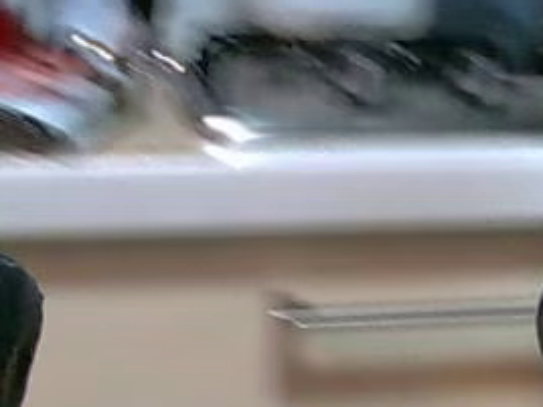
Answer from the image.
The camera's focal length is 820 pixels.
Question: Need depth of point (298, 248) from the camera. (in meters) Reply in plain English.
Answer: In this image, the depth of point (298, 248) is roughly 0.474 m.

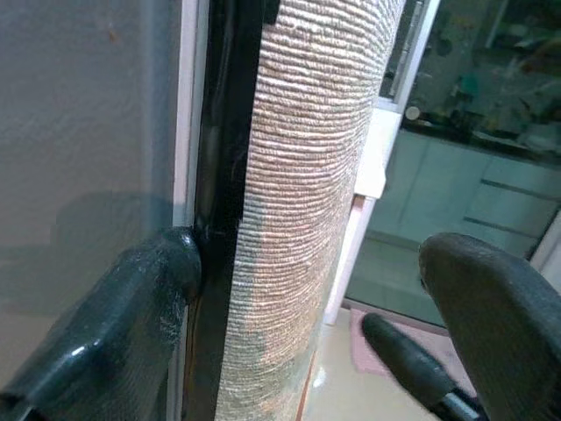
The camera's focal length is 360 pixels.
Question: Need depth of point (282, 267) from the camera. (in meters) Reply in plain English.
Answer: In this image, the depth of point (282, 267) is roughly 0.105 m.

